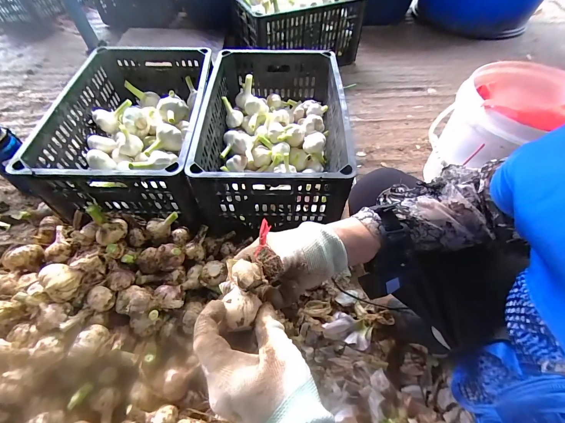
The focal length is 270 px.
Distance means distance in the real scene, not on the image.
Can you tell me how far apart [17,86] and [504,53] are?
1.998 m

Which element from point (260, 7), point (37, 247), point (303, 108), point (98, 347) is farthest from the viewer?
point (260, 7)

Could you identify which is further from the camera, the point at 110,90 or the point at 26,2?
the point at 26,2

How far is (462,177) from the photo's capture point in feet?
1.044

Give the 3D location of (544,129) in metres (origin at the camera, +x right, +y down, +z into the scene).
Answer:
(0.468, -0.147, 0.481)

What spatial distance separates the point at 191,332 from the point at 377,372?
0.363 meters

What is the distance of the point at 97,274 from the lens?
0.489 metres

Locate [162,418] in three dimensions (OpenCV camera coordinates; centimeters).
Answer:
(-18.0, 30.8, 40.1)

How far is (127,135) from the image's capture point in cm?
60.2

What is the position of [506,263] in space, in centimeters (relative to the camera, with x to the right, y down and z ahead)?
(26.8, 6.2, 32.2)

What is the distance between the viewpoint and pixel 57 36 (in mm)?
1128

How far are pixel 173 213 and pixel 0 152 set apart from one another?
44.2cm

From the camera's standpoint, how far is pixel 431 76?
1.073 metres

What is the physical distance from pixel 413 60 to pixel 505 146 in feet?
2.660

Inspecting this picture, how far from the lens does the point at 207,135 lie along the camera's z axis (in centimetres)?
56.0

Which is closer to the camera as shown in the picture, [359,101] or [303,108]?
[303,108]

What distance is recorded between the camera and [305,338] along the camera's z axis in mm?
575

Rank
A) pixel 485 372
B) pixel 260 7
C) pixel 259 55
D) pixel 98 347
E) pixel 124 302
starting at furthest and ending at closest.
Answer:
pixel 260 7, pixel 259 55, pixel 124 302, pixel 98 347, pixel 485 372

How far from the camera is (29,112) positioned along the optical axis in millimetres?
867

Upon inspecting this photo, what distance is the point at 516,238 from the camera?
0.281m

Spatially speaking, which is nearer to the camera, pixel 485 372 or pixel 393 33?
pixel 485 372

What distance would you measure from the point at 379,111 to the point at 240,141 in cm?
57.1

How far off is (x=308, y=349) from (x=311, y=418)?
40.5 cm
